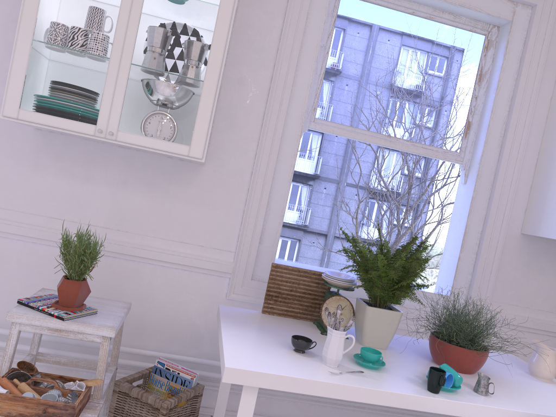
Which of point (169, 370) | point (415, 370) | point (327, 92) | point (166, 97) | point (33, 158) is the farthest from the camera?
point (327, 92)

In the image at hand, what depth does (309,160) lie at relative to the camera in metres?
5.90

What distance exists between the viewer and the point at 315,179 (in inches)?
234

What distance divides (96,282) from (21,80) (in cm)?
100

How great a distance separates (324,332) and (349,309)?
0.15 meters

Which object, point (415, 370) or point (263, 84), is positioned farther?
point (263, 84)

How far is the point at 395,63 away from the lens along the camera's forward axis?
2694mm

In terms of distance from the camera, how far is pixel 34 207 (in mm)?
2324

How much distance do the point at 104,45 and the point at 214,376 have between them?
1634mm

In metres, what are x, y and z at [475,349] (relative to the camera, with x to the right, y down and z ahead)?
(0.81, 0.58, 1.97)

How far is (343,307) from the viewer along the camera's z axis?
2.11 m

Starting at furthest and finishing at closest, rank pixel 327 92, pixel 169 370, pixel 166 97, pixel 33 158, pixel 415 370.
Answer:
pixel 327 92, pixel 33 158, pixel 169 370, pixel 166 97, pixel 415 370

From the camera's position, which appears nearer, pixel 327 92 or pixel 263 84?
pixel 263 84

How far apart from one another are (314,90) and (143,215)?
1123mm

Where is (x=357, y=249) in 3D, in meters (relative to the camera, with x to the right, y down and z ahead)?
(0.32, 0.17, 1.96)

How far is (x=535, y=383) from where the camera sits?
2.01m

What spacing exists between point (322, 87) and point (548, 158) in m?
1.29

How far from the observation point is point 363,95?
268 centimetres

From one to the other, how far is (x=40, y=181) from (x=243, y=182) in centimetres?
98

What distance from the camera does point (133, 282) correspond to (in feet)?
7.92

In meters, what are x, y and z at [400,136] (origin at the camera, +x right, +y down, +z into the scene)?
(0.70, -0.41, 2.73)

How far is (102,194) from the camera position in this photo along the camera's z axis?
2.37 metres

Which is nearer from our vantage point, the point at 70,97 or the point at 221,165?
the point at 70,97
